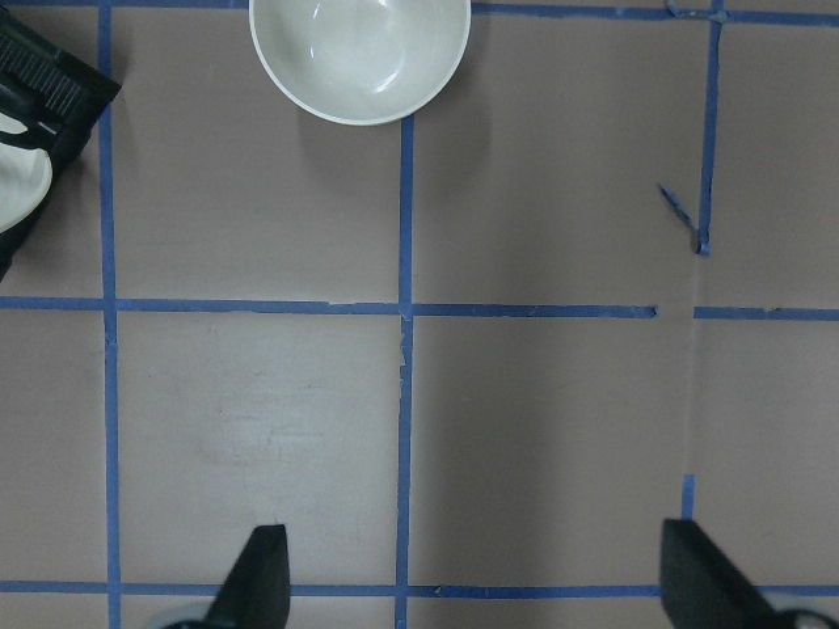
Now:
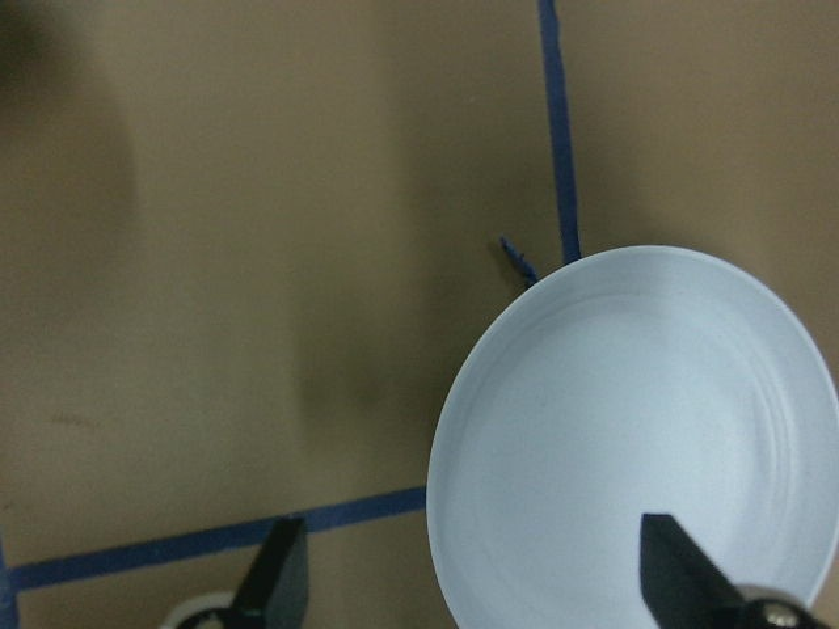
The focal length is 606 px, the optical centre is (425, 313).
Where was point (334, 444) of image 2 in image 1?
[570, 278]
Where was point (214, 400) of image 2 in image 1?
[513, 243]
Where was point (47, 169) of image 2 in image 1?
[453, 114]
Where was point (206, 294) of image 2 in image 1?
[518, 187]
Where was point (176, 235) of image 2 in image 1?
[508, 154]
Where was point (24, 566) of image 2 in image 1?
[414, 308]
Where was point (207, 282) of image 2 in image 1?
[519, 181]
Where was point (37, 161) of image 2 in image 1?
[449, 109]
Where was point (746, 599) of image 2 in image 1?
on the gripper
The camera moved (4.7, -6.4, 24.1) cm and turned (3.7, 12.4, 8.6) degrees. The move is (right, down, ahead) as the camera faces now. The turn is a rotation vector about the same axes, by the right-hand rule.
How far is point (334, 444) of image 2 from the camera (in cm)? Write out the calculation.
Match in image 1: (570, 278)
Lens distortion: small
Without the rotation = (570, 278) rotated by (-3.7, -12.4, -8.6) degrees = (433, 307)
Shift in y = 307 − 444 = -137 px
Pixels from centre = 307 − 313 = -6 px
Depth = (focal length × move down − pixels from centre × move ahead) ÷ shift = (606 × (-6.4) − (-6) × 24.1) ÷ (-137) = (-3878.4 − (-144.6)) ÷ (-137) = -3733.8 ÷ (-137) = 27.3 cm
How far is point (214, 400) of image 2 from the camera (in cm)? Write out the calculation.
Match in image 1: (513, 243)
Lens distortion: small
Without the rotation = (513, 243) rotated by (-3.7, -12.4, -8.6) degrees = (373, 280)
Shift in x = 373 − 214 = 159 px
Pixels from centre = 373 − 425 = -52 px
Depth = (focal length × move right − pixels from centre × move ahead) ÷ shift = (606 × 4.7 − (-52) × 24.1) ÷ 159 = (2848.2 − (-1253.2)) ÷ 159 = 4101.4 ÷ 159 = 25.8 cm
